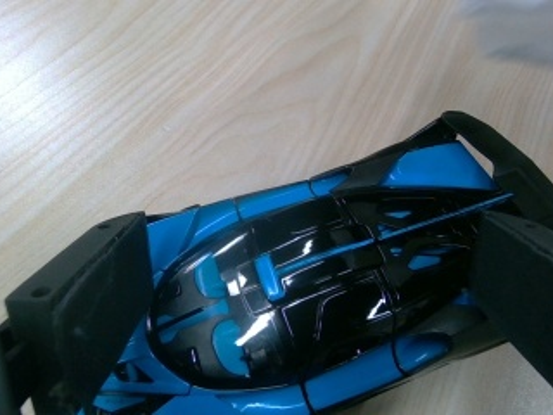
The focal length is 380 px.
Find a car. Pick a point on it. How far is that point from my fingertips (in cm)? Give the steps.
Where the fingertips would meet: at (307, 232), depth: about 11.4 cm
Car: at (313, 306), depth: about 8.8 cm
Ahead = object depth - fingertip depth = 8.8 - 11.4 = -2.6 cm
Right of the fingertips: about 0.0 cm
Down from the fingertips: about 1.6 cm
Distance = sqrt(ahead^2 + right^2 + down^2) = sqrt((-2.6)^2 + 0.0^2 + 1.6^2) = 3.1 cm
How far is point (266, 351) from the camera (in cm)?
8.7
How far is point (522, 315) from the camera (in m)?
0.071
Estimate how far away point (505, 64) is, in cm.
19.2
